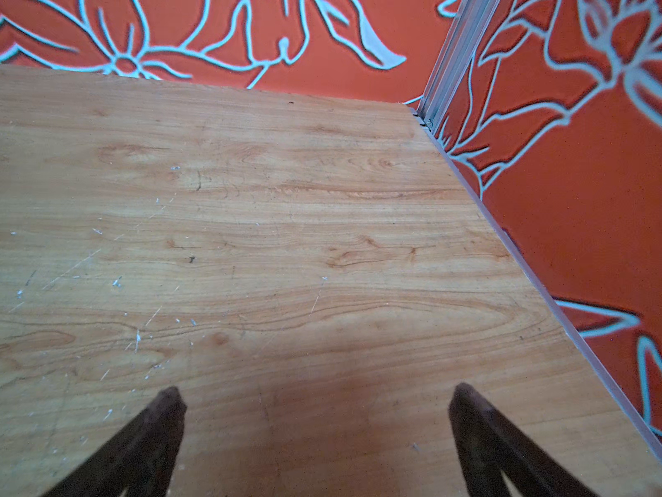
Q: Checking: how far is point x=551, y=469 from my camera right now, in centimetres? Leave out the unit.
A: 6.4
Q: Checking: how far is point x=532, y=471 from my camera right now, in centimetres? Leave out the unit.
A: 6.4
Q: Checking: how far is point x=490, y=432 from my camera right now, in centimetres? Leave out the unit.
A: 7.7
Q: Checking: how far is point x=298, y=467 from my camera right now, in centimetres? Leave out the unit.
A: 14.2
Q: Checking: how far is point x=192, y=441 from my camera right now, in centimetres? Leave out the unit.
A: 13.9
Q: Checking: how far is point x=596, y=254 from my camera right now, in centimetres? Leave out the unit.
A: 27.8
